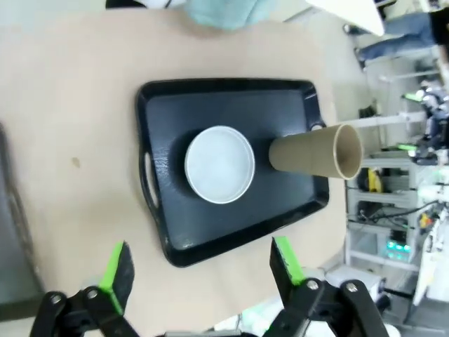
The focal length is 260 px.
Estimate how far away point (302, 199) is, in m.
0.538
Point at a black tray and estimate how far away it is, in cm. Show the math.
Pixel: (198, 229)
Edges: (226, 79), (239, 245)
Size in pixels = √((239 − 226)² + (245 − 79)²) = 167 px
Physical size ≈ 28.7 cm
Distance from the camera = focal length × physical size / size in pixels = 260 × 28.7 / 167 = 44.7 cm
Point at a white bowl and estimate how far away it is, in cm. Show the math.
Pixel: (220, 163)
Edges: (194, 190), (245, 139)
Size in pixels = √((245 − 194)² + (190 − 139)²) = 72 px
Physical size ≈ 11.2 cm
Distance from the camera = focal length × physical size / size in pixels = 260 × 11.2 / 72 = 40.4 cm
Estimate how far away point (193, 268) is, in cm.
41.6
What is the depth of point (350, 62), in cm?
219.4
